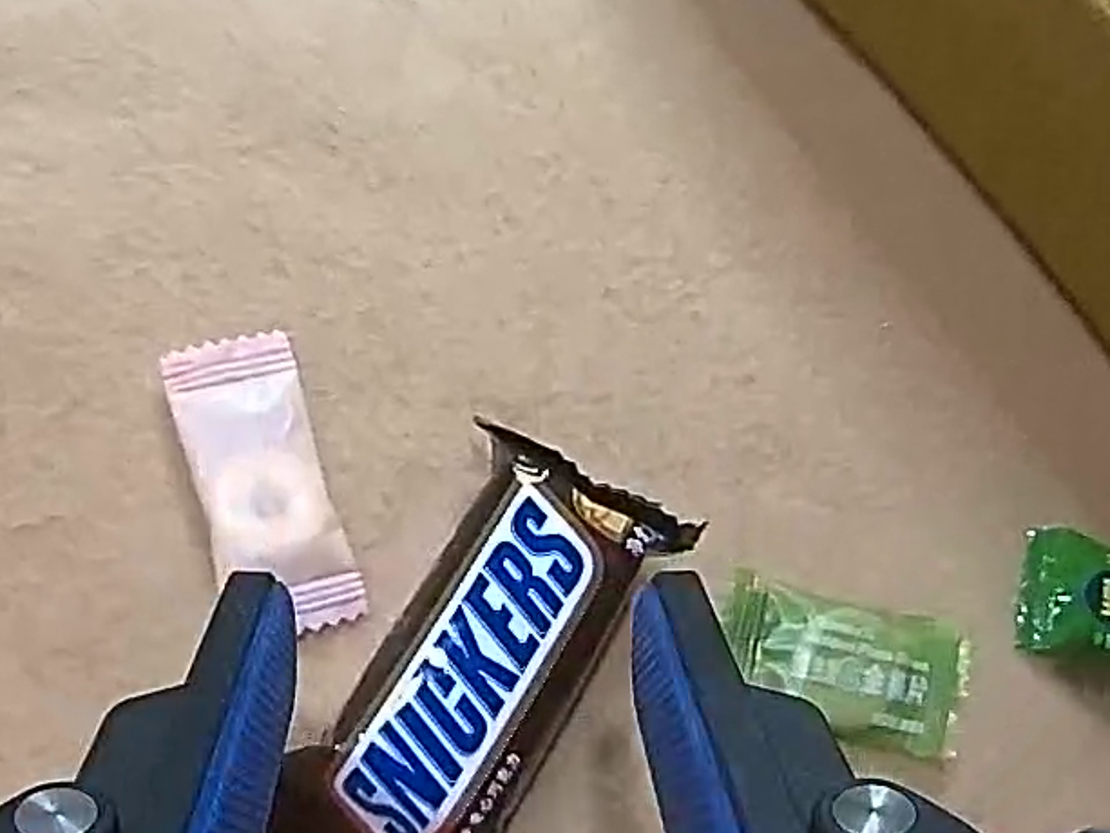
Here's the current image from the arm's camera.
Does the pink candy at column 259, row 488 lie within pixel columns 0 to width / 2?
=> yes
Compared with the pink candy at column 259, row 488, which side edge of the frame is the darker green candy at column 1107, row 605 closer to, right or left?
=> right
